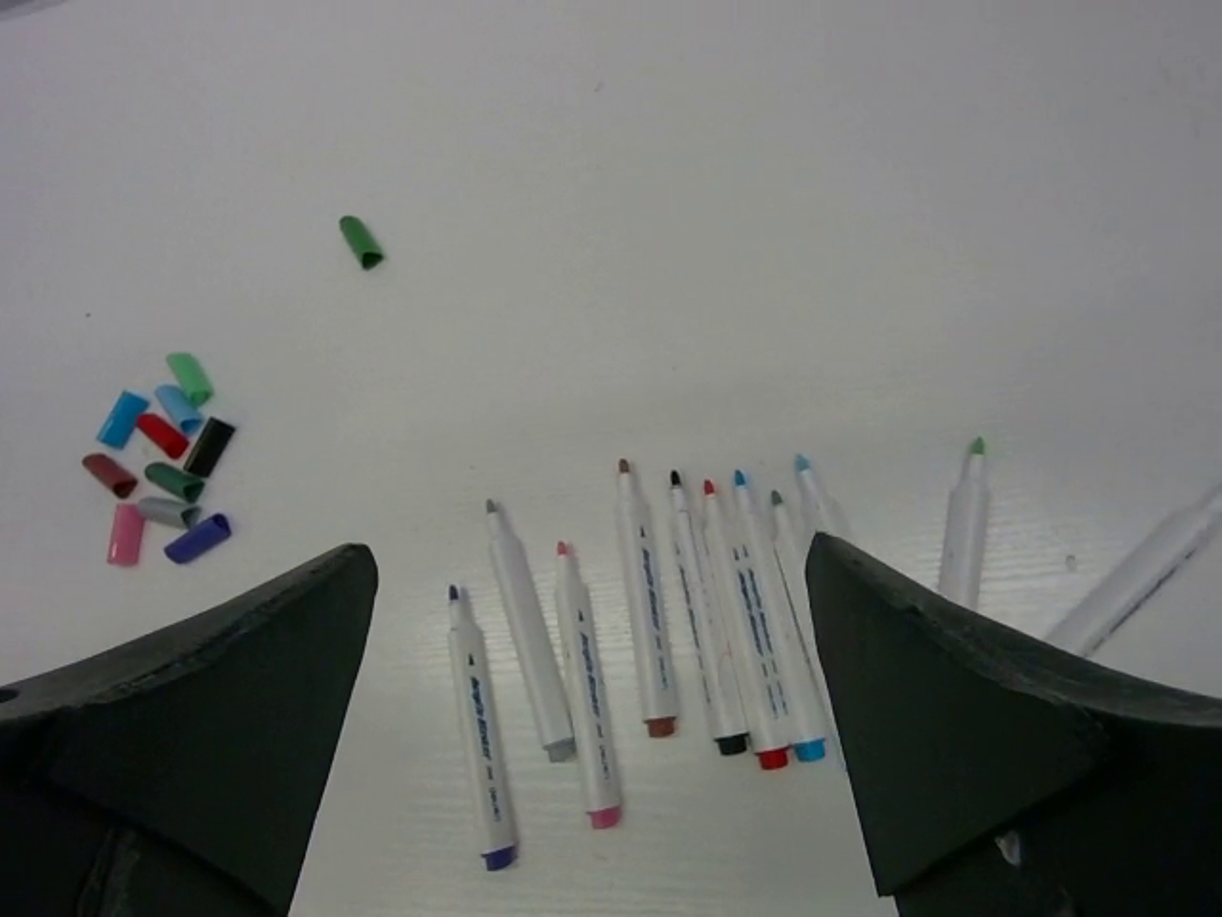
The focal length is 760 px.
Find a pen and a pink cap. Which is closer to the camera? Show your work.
Pen: at (468, 660), depth ≈ 31.4 cm
Pink cap: at (128, 524), depth ≈ 37.7 cm
Comparison: 31.4 < 37.7
Closer to the camera: pen
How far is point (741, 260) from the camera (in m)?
0.338
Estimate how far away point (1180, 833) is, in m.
0.055
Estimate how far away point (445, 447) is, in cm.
34.9
